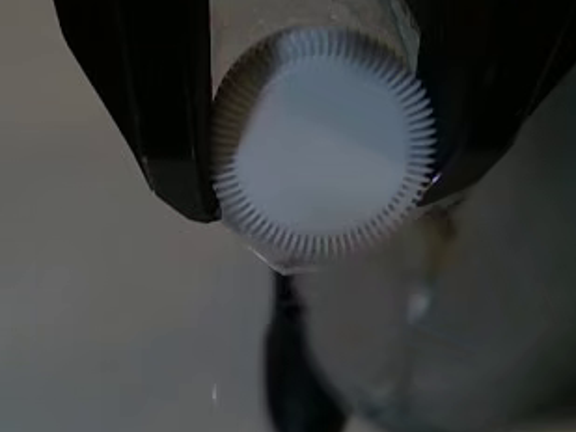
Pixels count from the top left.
So how far is the surface at <388, 67> from the surface at <375, 168> in millimetres? Digits only. 13
distance camera the white-capped bottle seen at <321, 157>
[millimetres] Digits only. 96
how far is the surface at <438, 183> from the white-capped bottle seen at <321, 157> in real life
[millimetres] Digits only. 17
